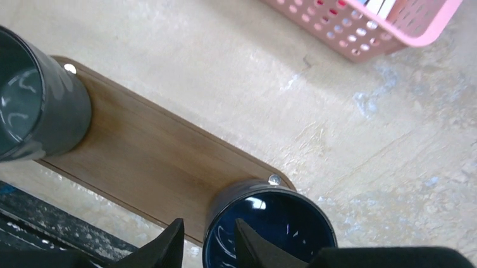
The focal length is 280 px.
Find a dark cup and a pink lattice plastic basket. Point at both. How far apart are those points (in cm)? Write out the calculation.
Dark cup: at (16, 103), depth ≈ 24.3 cm
Pink lattice plastic basket: at (362, 36), depth ≈ 23.6 cm
Gap across the image ≈ 31.1 cm
Depth gap = 24.3 − 23.6 = 0.7 cm
Total distance = √(gap across the image² + depth gap²) = √(31.1² + 0.7²) = 31.1 cm
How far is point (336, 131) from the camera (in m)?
0.29
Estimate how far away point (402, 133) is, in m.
0.29
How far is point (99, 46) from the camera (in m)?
0.28
